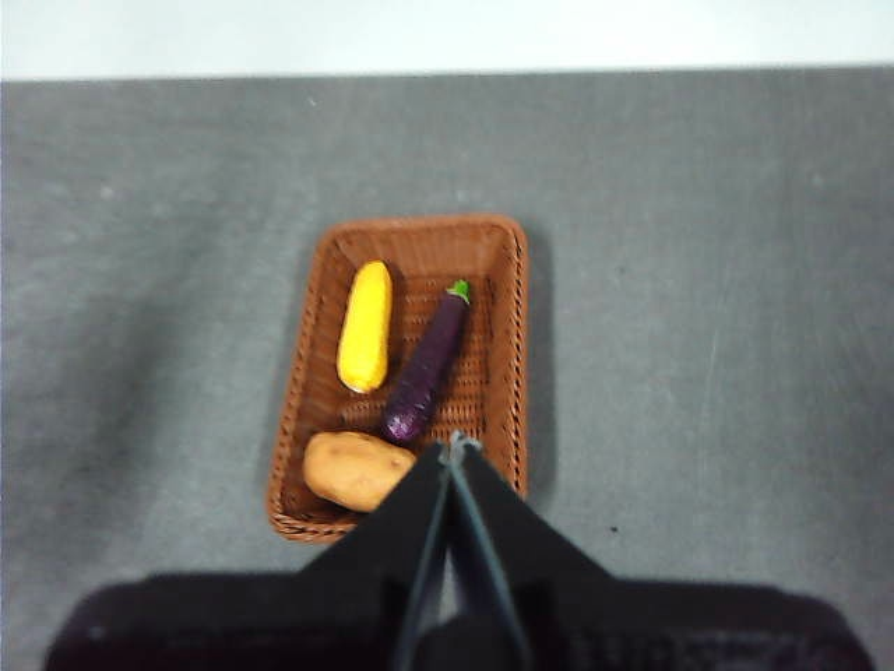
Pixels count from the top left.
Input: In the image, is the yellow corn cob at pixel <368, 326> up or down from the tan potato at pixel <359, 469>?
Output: Up.
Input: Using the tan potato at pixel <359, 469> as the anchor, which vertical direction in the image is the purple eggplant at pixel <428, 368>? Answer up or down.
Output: Up.
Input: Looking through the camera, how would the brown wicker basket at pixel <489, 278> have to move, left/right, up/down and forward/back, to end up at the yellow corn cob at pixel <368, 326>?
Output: Left: 0.108 m, down: 0.046 m, back: 0.058 m.
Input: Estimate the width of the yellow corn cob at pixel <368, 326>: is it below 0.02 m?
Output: No.
